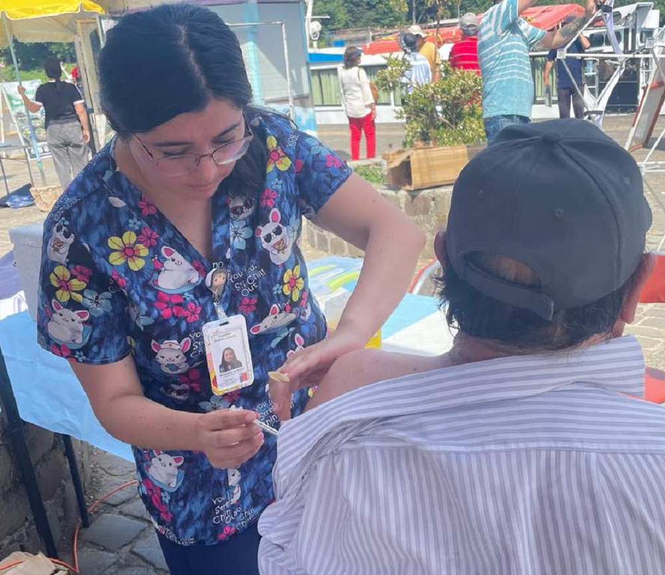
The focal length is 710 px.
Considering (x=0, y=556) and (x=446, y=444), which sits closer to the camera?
(x=446, y=444)

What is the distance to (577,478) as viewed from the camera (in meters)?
0.82

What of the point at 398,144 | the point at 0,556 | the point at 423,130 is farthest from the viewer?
the point at 398,144

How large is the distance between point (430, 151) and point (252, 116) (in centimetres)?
459

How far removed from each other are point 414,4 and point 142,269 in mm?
18608

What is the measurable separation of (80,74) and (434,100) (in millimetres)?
7022

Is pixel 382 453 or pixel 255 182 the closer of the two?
pixel 382 453

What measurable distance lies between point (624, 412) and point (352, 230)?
3.06 ft

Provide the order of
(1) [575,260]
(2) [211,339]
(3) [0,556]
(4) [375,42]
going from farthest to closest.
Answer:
(4) [375,42]
(3) [0,556]
(2) [211,339]
(1) [575,260]

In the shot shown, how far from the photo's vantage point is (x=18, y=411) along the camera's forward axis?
2594mm

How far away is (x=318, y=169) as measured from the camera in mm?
1627

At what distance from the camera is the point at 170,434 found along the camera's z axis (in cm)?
141

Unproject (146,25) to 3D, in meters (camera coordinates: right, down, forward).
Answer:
(-0.34, -0.48, 1.30)

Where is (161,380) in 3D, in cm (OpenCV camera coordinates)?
(-37, 20, 154)

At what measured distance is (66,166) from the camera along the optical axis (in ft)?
32.6

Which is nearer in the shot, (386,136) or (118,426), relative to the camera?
(118,426)

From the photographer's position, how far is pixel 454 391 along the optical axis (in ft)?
3.05

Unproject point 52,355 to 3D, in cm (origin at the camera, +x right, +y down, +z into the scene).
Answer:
(-109, 27, 273)

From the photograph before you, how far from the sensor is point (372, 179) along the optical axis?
7152 mm

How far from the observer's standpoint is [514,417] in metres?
0.88

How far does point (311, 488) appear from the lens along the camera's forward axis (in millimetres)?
1021

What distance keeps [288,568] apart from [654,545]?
53cm

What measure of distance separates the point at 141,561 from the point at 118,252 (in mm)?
1893
